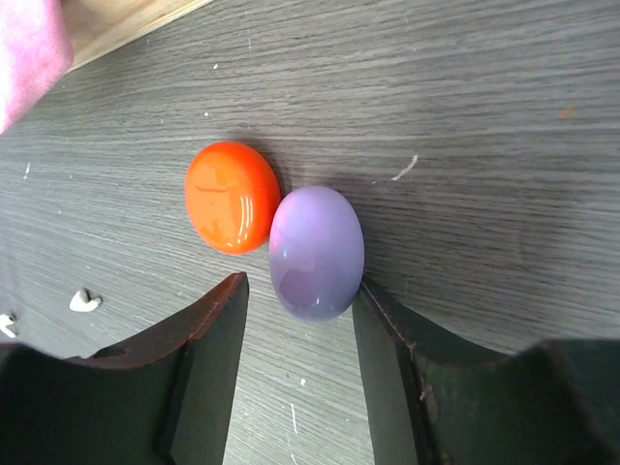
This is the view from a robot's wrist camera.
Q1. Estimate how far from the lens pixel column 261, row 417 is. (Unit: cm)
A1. about 20.7 cm

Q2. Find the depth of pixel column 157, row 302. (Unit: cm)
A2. about 24.6 cm

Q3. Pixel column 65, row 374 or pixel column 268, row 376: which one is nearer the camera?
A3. pixel column 65, row 374

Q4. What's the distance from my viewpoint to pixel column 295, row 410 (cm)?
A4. about 18.9 cm

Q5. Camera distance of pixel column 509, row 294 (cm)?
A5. about 12.0 cm

